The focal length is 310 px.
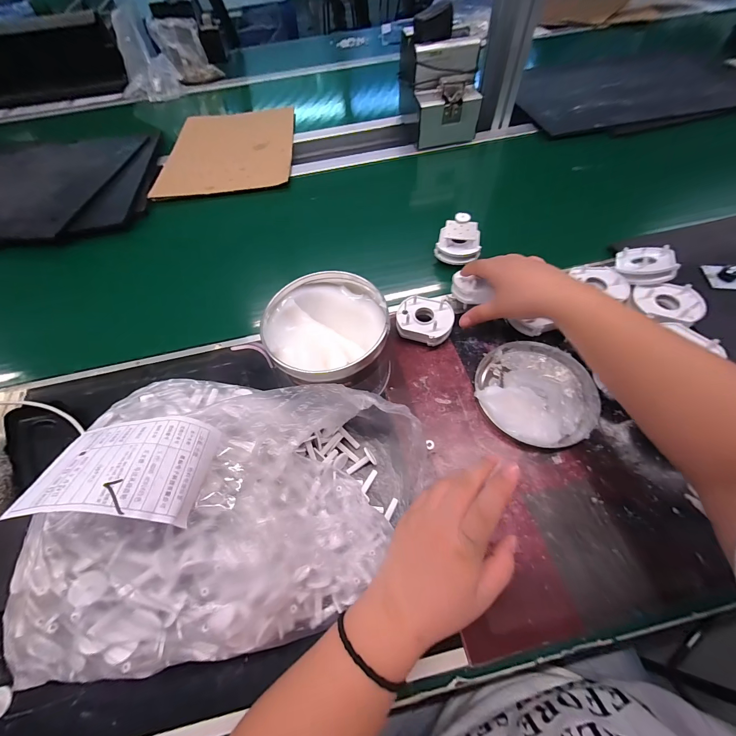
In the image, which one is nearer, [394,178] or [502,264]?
[502,264]

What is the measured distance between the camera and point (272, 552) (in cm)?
25.1

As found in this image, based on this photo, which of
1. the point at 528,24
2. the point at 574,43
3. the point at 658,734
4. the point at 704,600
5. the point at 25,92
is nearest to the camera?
the point at 658,734

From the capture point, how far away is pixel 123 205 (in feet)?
1.943

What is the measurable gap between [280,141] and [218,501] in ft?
2.553

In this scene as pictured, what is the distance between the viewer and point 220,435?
0.834ft

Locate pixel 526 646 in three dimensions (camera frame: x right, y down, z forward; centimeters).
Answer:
(12.9, 22.5, 25.3)

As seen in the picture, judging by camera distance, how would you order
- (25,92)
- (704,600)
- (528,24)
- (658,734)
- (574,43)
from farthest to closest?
(574,43) → (25,92) → (528,24) → (704,600) → (658,734)

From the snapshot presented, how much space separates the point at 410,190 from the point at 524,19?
326 millimetres

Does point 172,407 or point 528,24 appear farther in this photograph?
point 528,24

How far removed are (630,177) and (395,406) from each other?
0.811m

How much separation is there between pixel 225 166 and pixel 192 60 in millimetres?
592

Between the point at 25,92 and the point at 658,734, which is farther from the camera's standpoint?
the point at 25,92

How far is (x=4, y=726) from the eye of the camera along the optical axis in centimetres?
24.4

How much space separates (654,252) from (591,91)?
63.9 cm

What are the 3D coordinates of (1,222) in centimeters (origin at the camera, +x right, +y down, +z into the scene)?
(-65.0, -25.7, 55.4)

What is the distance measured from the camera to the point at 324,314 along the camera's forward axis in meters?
0.357

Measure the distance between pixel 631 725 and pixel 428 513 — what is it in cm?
17.3

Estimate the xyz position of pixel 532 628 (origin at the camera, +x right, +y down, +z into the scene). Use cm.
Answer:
(13.6, 21.6, 25.8)

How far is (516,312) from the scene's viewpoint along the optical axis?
323mm

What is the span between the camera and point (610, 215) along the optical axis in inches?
28.56

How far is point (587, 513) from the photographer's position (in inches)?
11.74

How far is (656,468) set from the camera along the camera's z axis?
1.029 feet
